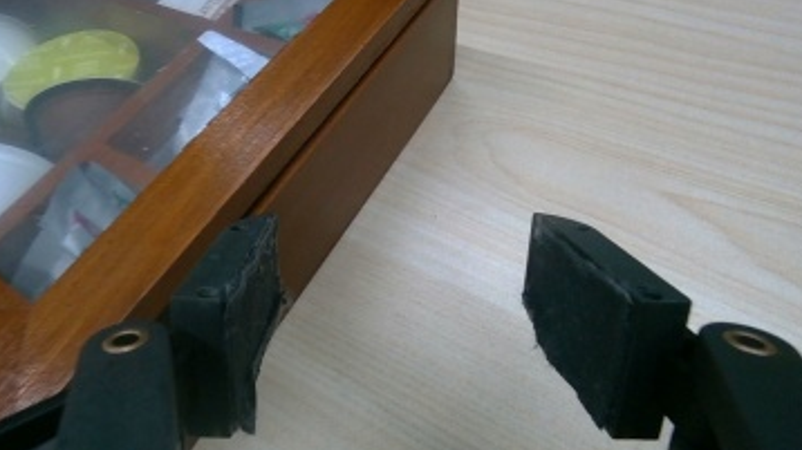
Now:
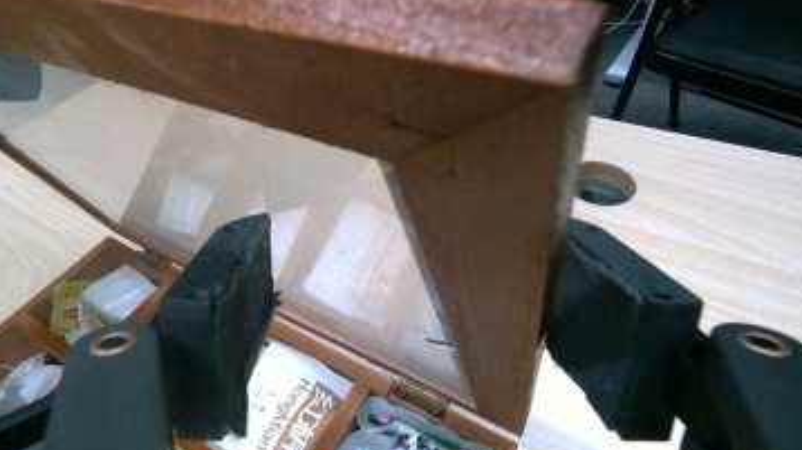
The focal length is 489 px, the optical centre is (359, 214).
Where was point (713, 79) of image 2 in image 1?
out of view
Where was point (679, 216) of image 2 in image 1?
out of view
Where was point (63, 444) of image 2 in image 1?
on the gripper
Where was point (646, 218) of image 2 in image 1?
out of view
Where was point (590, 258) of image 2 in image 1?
on the gripper
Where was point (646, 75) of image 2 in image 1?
out of view
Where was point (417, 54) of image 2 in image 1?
out of view
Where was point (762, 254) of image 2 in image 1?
out of view
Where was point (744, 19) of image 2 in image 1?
out of view
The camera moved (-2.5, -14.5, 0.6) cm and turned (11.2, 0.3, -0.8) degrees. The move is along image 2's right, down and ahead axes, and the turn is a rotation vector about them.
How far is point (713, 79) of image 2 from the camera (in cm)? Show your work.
Same point in image 1: out of view, so can't triangulate
Estimated depth ~ 85.6 cm
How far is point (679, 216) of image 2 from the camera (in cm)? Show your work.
Same point in image 1: out of view, so can't triangulate
Estimated depth ~ 33.1 cm
